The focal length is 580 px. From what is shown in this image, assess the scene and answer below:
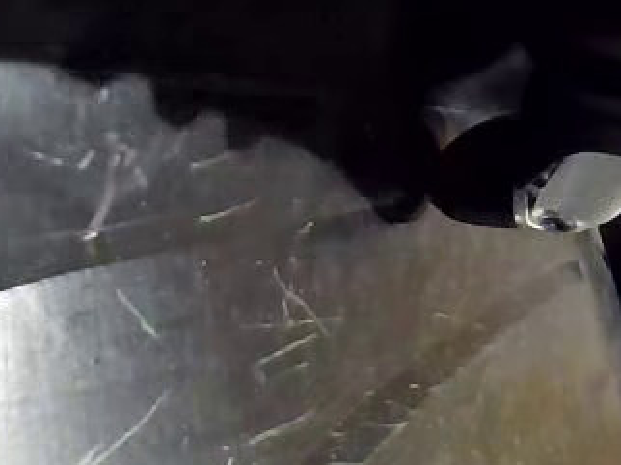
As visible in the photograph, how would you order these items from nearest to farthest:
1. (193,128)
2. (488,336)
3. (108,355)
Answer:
(108,355) → (193,128) → (488,336)

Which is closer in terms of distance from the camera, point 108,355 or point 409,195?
point 108,355

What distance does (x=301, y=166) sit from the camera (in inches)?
3.55

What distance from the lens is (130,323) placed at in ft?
0.21

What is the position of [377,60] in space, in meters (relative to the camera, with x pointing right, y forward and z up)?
(0.011, 0.093, 0.028)

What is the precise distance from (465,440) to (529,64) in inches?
2.80

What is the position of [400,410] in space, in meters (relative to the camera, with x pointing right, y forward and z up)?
(0.015, 0.097, -0.030)

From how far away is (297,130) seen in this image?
9.1 centimetres

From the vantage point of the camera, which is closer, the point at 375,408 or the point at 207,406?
the point at 207,406

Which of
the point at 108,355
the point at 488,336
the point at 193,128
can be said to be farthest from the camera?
the point at 488,336

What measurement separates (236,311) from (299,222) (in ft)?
0.06

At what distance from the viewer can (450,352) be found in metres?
0.11

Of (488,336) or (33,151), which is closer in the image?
(33,151)

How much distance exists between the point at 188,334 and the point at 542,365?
0.09 m

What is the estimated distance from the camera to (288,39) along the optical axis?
0.09 m

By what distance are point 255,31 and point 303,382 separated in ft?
0.17

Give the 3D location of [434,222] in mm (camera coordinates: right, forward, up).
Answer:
(23, 107, 2)

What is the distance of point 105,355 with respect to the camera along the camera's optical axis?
0.06 meters

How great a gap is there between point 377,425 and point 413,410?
0.034ft

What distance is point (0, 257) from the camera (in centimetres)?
6.1

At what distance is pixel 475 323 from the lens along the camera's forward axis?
0.11 m

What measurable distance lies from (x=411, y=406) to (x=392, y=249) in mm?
28

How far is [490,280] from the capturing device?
0.12 metres
